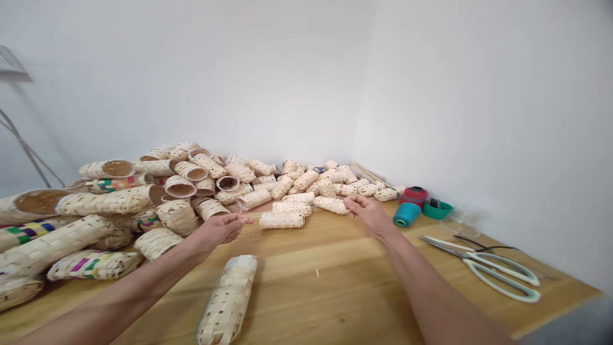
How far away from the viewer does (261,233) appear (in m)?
0.394

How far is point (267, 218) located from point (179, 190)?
0.306 meters

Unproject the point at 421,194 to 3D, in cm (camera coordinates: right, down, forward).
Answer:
(36.4, 8.7, 47.0)

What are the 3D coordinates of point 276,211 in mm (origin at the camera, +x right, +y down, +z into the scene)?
(-81, 145, 437)

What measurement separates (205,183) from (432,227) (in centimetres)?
68.8

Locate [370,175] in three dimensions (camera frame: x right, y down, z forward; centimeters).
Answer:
(31.0, 1.6, 71.3)

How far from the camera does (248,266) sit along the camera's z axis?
0.259m

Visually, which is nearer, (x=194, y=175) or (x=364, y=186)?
(x=194, y=175)

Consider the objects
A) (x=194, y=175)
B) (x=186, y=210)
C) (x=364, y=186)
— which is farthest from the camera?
(x=364, y=186)

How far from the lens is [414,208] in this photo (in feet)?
1.432

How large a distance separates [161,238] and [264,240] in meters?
0.213

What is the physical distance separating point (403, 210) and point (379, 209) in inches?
7.77

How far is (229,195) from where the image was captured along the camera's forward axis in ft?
1.690

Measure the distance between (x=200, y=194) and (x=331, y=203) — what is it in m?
0.434

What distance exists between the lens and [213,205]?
43.2 centimetres

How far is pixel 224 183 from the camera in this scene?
58.2cm

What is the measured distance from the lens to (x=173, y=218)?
1.184 feet

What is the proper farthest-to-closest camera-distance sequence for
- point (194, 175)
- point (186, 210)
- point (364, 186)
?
point (364, 186)
point (194, 175)
point (186, 210)

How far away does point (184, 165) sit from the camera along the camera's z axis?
465 millimetres

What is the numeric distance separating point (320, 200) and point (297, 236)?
158 mm

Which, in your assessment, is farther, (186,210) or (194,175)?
(194,175)

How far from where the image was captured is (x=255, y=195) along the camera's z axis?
508mm
